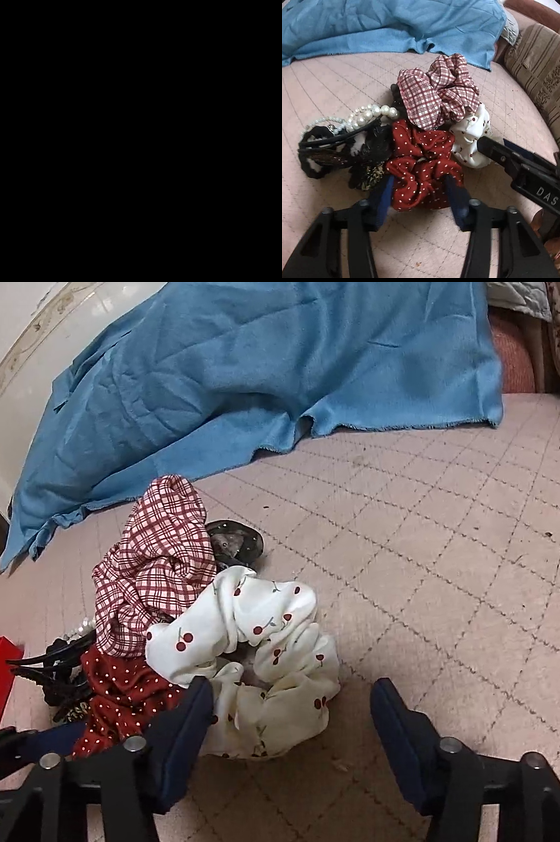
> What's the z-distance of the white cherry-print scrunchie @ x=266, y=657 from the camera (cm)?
Approximately 12 centimeters.
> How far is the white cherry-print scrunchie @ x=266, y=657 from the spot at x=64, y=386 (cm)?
roughly 91 centimeters
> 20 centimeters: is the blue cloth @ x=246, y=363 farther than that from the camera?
yes
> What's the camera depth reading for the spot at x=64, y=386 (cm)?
Roughly 59 centimeters.
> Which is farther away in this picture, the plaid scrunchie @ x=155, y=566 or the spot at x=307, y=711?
Probably the plaid scrunchie @ x=155, y=566.
